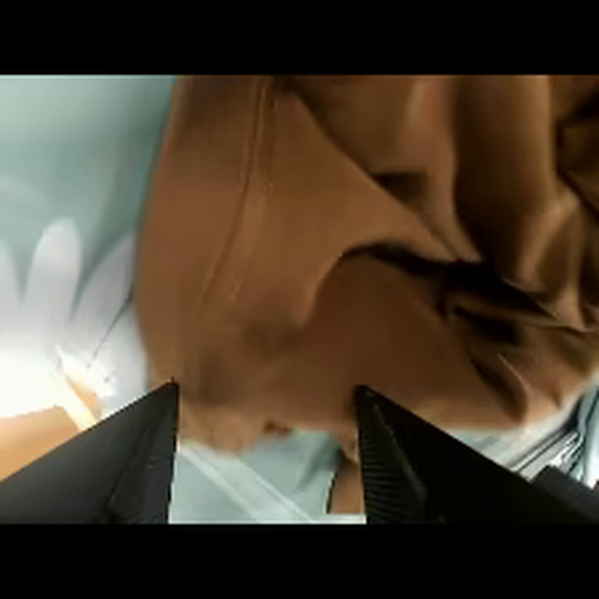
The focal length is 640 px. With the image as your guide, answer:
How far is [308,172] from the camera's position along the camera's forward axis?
0.17 m

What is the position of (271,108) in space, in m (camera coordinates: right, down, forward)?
(-0.002, -0.051, 0.161)

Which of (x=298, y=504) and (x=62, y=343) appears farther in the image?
(x=298, y=504)

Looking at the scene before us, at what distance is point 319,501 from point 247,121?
210 millimetres

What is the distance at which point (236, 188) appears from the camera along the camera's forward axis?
163 millimetres

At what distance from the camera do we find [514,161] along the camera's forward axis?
0.18m

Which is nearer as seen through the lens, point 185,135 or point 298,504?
point 185,135

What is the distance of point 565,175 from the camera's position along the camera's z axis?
202 mm

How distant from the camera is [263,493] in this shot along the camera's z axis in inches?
10.70

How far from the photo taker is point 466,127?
17.4 centimetres

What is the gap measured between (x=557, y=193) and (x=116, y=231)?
0.13 m

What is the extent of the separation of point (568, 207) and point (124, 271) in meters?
0.13

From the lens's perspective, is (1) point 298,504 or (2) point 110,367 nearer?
(2) point 110,367

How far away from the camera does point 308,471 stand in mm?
293

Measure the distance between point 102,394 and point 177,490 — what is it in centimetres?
6.1

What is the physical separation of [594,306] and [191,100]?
15.0cm

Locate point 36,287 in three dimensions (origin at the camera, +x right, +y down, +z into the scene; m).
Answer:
(-0.059, -0.005, 0.157)

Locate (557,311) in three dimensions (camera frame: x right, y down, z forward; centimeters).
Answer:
(9.4, 0.1, 21.6)

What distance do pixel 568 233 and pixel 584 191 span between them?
15 millimetres

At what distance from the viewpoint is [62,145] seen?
14.9 centimetres

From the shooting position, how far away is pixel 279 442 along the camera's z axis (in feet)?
0.86
